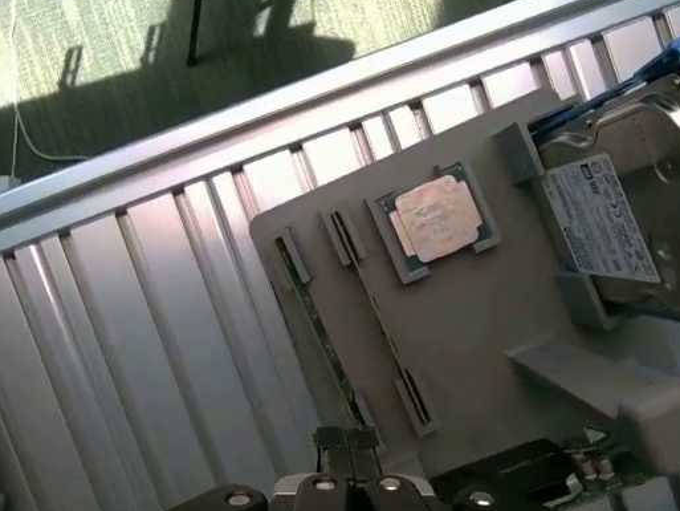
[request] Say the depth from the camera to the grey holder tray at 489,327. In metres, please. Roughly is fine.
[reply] about 0.33 m
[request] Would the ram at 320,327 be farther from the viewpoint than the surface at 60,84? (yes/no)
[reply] no
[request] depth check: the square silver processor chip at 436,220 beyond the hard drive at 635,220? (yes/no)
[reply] yes
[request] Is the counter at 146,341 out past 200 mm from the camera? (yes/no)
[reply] yes
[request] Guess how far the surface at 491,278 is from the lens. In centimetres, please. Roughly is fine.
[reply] about 33 cm
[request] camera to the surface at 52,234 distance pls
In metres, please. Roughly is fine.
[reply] about 0.33 m
